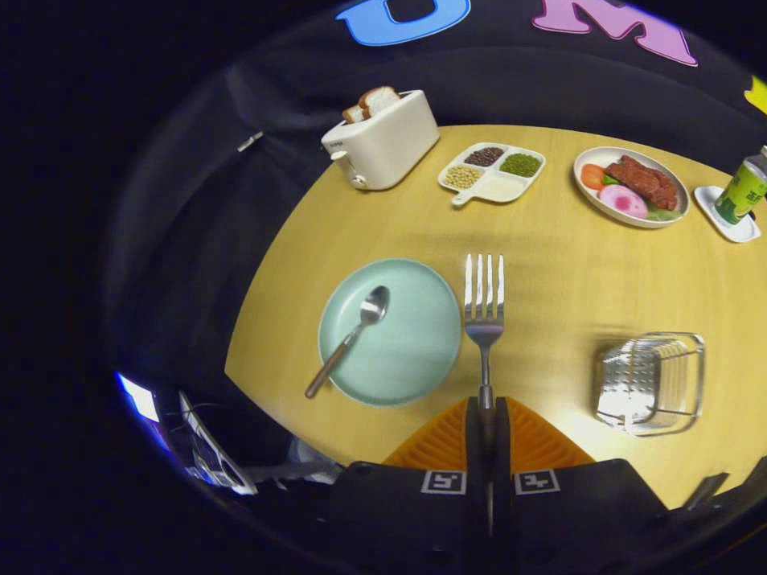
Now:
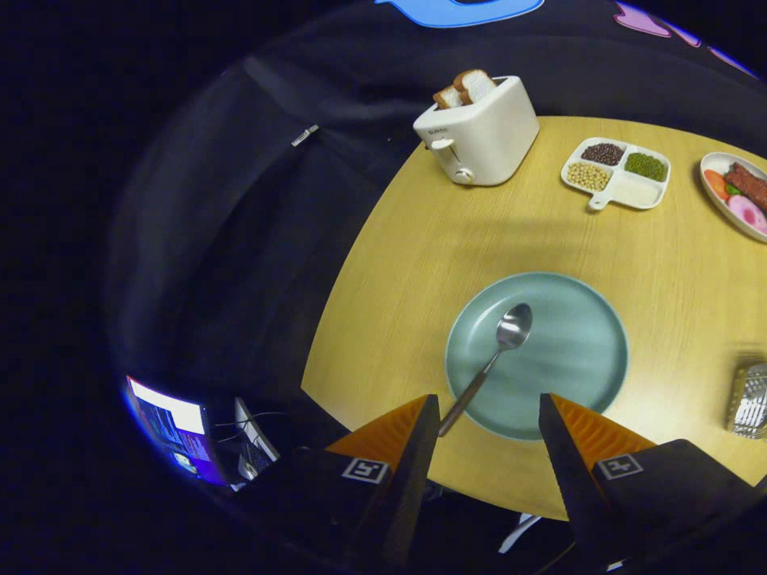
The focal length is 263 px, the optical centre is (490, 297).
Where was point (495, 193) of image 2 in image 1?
[385, 195]
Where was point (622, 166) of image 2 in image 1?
[496, 166]
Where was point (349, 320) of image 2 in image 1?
[262, 308]
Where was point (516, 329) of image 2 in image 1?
[374, 308]
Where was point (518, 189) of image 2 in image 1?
[403, 191]
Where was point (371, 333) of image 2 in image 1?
[276, 318]
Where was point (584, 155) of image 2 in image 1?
[467, 159]
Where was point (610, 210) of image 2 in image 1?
[474, 205]
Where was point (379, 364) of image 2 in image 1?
[280, 345]
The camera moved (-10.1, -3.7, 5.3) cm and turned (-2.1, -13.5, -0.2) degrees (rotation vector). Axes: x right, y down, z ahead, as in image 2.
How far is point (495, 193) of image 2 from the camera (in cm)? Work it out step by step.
Match in image 1: (385, 195)
Lens distortion: too large to triangulate
Depth ≈ 41.0 cm
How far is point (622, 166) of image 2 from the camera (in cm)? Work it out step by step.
Match in image 1: (496, 166)
Lens distortion: too large to triangulate
Depth ≈ 33.0 cm
